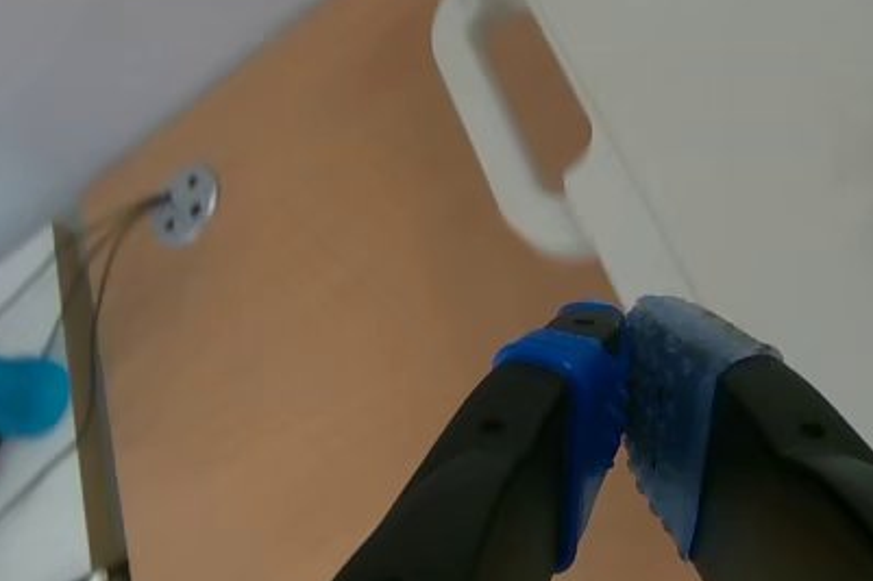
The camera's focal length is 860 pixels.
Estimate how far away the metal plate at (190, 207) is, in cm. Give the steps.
Actual span ≈ 7.3 cm
Opposite edges: (166, 244), (208, 168)
Span in pixels = √((208 - 166)² + (244 - 168)²) = 87 px
Distance from the camera = focal length · actual span / span in pixels = 860 · 7.3 / 87 = 72.2 cm
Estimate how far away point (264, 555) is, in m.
0.57
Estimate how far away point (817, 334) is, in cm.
23.5
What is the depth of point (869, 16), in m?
0.26
